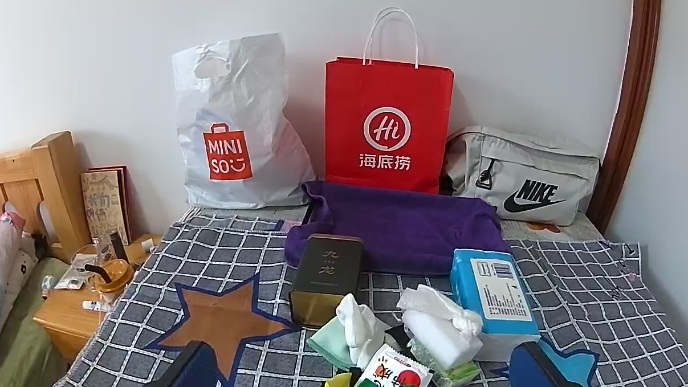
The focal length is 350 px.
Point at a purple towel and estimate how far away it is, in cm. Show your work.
Location: (409, 232)
Endpoints: (308, 223), (501, 237)
Apparent size = √((501 - 308)² + (237 - 223)²) = 194 px
Physical size ≈ 33.1 cm
Depth = focal length · physical size / apparent size = 350 · 33.1 / 194 = 59.7 cm
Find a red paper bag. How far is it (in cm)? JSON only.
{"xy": [387, 111], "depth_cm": 59.9}
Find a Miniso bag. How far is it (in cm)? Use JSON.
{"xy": [244, 158], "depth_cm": 55.7}
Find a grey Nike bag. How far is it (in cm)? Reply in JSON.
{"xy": [536, 179], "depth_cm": 64.4}
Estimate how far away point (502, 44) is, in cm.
62.6
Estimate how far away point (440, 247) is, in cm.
57.9
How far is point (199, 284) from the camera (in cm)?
46.7
